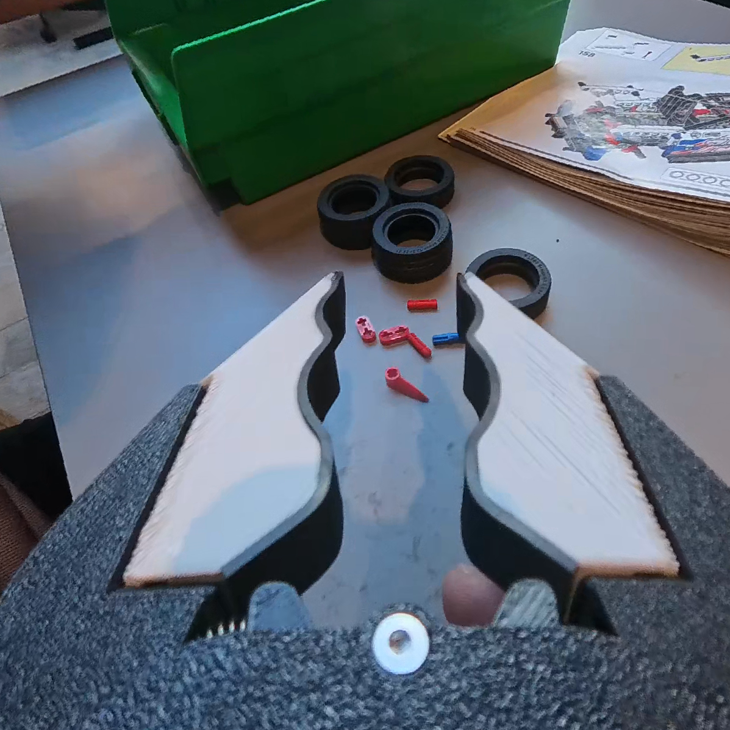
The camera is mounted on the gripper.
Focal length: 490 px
what depth is the table at (707, 377) at
Report lengths in m.
Answer:
0.206
Say the depth of the spot at pixel (621, 3). Report lengths in m.
Answer:
0.405
Is the distance from the camera to the spot at pixel (425, 67) smaller than the distance from the camera to the spot at pixel (71, 571)? (yes/no)
Answer:
No
Compare the spot at pixel (452, 478) with the spot at pixel (594, 301): which one is closer to the camera?
Answer:
spot at pixel (452, 478)
